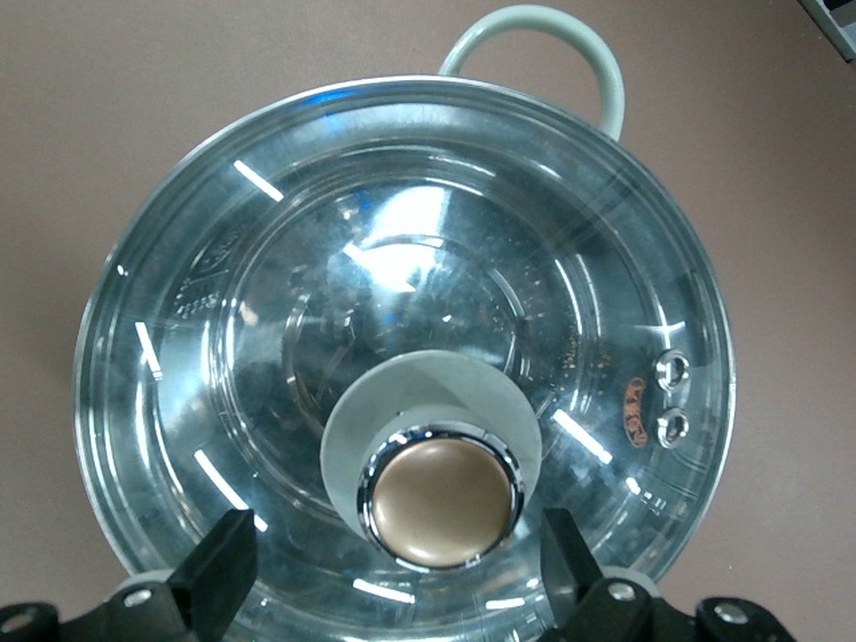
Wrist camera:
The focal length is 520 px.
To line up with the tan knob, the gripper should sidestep right.
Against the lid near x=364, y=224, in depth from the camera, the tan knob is closer.
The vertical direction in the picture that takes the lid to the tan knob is down.
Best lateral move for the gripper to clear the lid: right.
